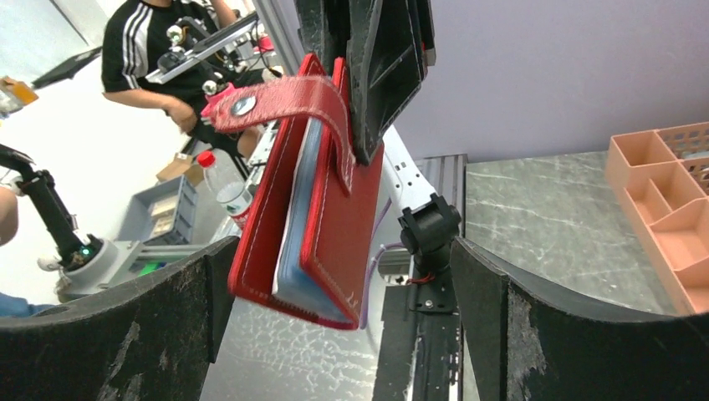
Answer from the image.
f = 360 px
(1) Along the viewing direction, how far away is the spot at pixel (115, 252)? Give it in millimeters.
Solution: 872 mm
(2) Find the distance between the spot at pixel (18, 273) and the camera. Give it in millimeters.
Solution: 1592 mm
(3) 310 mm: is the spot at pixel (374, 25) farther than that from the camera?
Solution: No
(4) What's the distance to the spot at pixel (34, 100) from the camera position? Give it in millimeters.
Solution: 2150 mm
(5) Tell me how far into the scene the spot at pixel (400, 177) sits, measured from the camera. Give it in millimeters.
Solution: 537 mm
